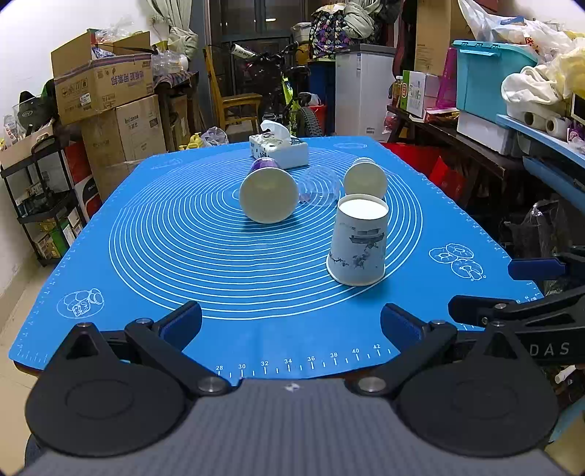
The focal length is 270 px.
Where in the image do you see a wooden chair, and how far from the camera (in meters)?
[234,102], 2.016 meters

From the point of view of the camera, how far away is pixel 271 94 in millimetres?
1619

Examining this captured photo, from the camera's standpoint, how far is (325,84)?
82.02 inches

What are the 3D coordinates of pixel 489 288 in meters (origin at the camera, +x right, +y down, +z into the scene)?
(0.231, 0.056, 0.258)

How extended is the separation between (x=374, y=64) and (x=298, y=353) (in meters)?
1.631

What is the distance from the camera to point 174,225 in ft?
1.275

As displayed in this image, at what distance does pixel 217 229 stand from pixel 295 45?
1.582m

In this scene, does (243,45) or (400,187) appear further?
(243,45)

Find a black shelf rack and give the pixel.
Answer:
[37,204]

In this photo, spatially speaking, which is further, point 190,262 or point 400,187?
point 400,187

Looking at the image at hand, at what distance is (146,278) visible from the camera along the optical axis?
295 mm

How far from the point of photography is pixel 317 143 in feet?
2.298

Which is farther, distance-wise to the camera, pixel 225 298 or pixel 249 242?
pixel 249 242

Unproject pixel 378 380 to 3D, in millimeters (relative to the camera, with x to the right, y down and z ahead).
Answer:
(22, 36, 61)

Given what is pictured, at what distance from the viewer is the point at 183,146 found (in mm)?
1580

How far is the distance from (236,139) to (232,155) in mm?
1881

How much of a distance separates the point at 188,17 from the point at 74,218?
165.9cm

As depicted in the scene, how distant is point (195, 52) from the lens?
160.6 centimetres

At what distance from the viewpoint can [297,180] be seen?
1.641ft
